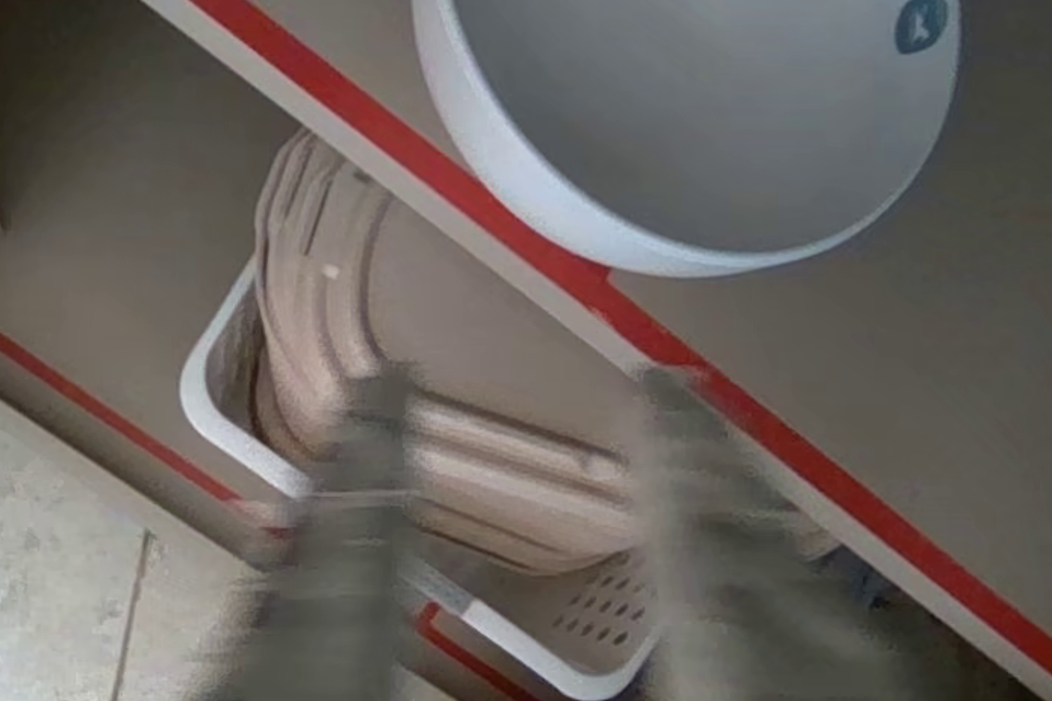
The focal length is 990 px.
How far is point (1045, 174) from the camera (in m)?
0.28
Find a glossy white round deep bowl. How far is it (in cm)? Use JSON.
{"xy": [690, 46], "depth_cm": 22.8}
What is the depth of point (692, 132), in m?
0.22
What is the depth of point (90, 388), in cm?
60.1
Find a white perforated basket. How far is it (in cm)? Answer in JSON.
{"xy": [569, 621], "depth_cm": 53.6}
